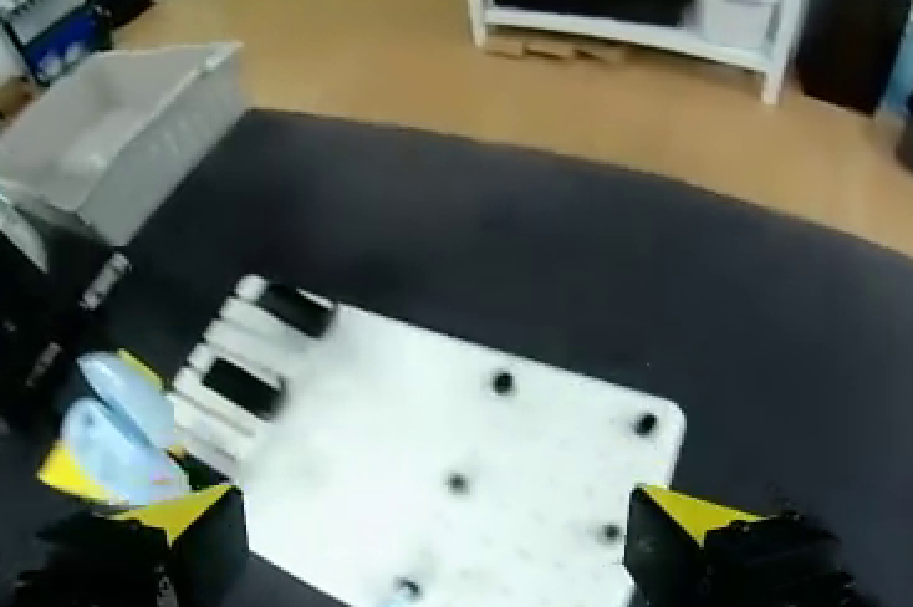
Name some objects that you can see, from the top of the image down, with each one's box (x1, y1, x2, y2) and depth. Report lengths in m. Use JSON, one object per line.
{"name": "white metal shelf", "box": [485, 5, 771, 75], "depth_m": 1.550}
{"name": "light blue plastic object", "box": [77, 351, 177, 450], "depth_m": 0.151}
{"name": "light blue plastic object", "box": [62, 398, 189, 505], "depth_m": 0.148}

